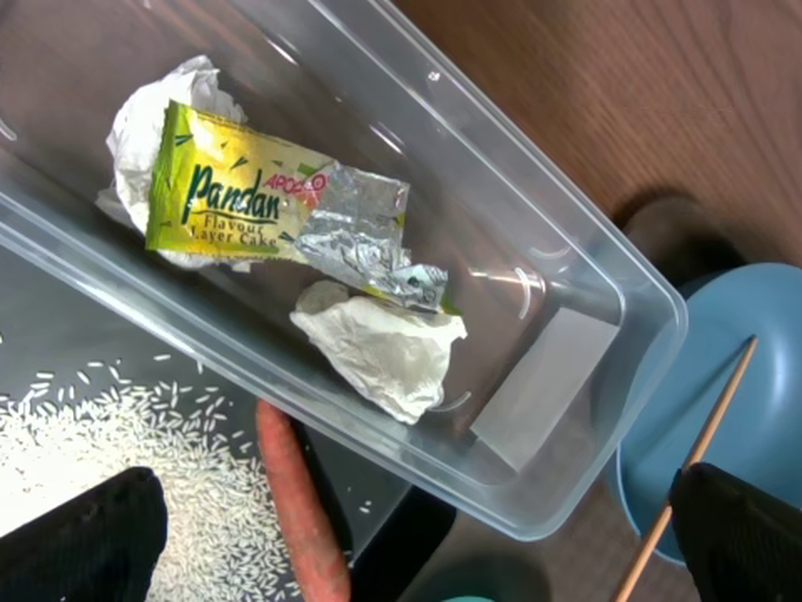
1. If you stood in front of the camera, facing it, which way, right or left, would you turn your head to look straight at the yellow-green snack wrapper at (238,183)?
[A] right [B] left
[A] right
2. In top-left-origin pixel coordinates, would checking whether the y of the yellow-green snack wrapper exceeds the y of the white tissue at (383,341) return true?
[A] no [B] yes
[A] no
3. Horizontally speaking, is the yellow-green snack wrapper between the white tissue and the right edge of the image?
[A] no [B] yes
[A] no
